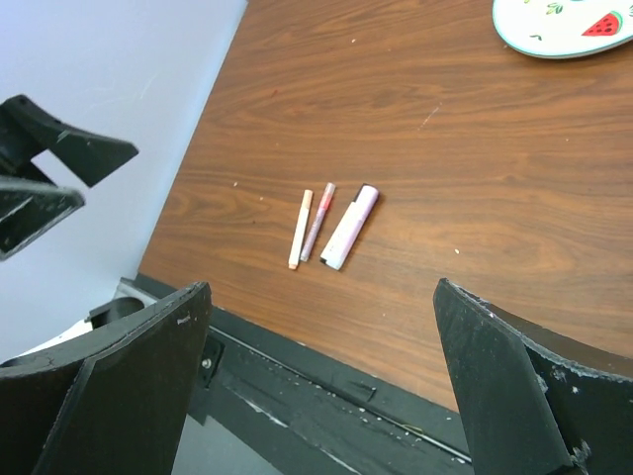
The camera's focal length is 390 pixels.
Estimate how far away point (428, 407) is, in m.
0.397
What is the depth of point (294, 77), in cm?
71.5
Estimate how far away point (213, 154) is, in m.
0.797
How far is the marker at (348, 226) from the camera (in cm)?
51.1
